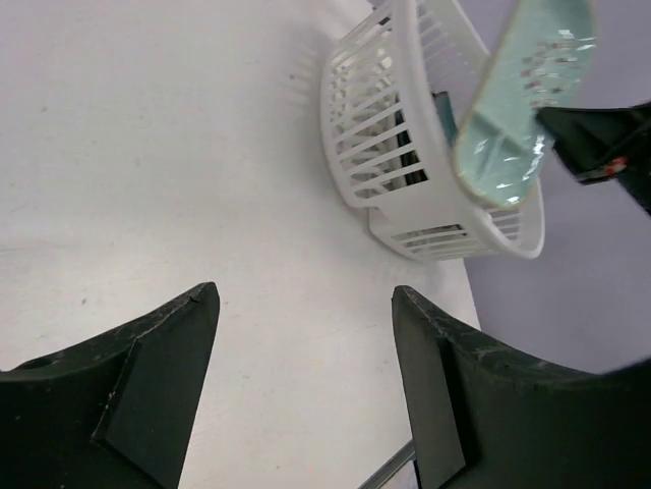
Is the teal plate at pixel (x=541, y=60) leftward or rightward of the gripper? Reply in plain English. Right, as far as I can tell.
What is the distance between the camera and the teal plate? Reply in plain English. Roughly 395 mm from the viewpoint.
